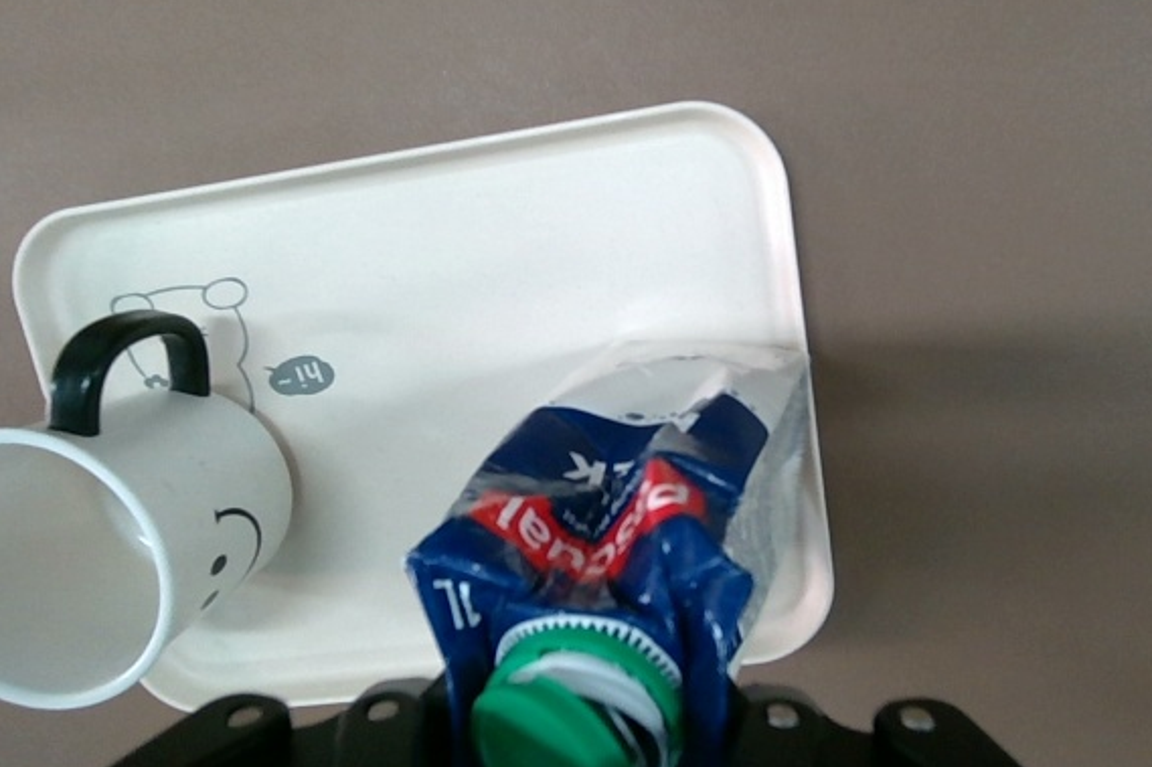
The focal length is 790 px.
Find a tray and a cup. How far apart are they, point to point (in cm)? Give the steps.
Tray: at (391, 302), depth: about 30.2 cm
Cup: at (140, 508), depth: about 22.4 cm
Difference across the image: about 8.1 cm
Depth difference = 30.2 - 22.4 = 7.8 cm
Total distance = sqrt(difference across the image^2 + depth difference^2) = sqrt(8.1^2 + 7.8^2) = 11.2 cm
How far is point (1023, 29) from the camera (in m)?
0.274
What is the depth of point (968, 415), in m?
0.301
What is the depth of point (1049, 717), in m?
0.322
